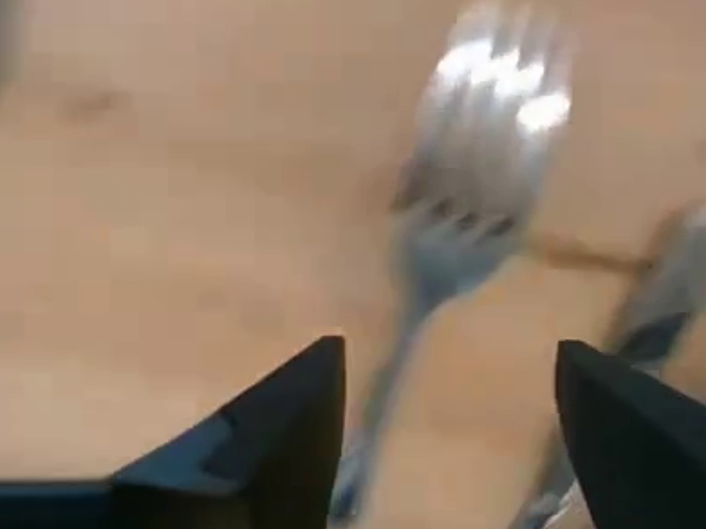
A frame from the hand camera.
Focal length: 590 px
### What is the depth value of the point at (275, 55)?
Roughly 5.5 inches from the viewpoint.

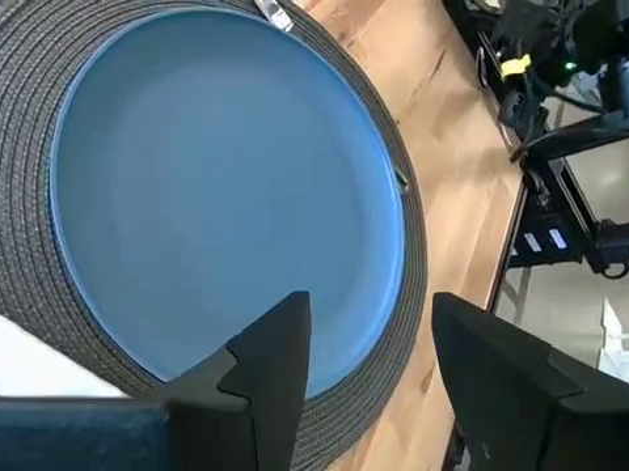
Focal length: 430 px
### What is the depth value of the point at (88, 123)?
Roughly 8.9 inches from the viewpoint.

